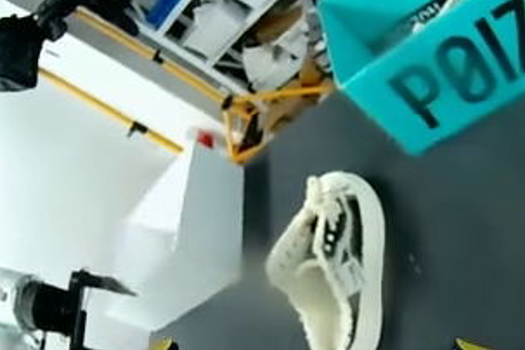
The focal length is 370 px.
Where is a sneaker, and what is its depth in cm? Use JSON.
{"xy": [331, 264], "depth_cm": 39.1}
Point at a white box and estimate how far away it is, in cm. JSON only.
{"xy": [186, 227], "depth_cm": 61.3}
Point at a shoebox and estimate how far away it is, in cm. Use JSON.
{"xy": [498, 18], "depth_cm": 30.7}
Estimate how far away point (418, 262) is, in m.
0.411
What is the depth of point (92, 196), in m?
1.754
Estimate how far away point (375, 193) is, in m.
0.493
